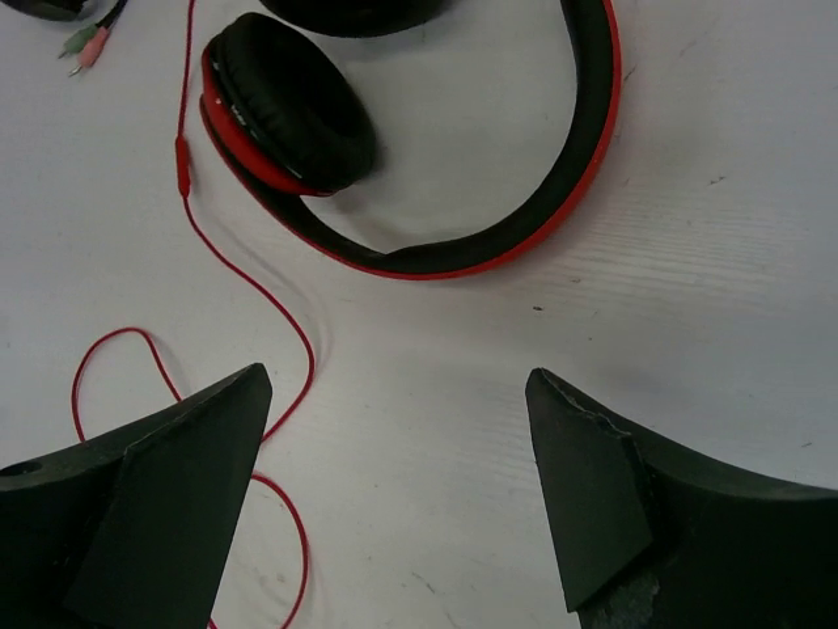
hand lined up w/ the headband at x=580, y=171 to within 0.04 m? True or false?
False
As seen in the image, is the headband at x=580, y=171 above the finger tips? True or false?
True
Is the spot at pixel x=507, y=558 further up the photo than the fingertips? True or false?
False
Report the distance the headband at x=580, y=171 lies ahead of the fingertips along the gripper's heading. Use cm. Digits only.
9.5
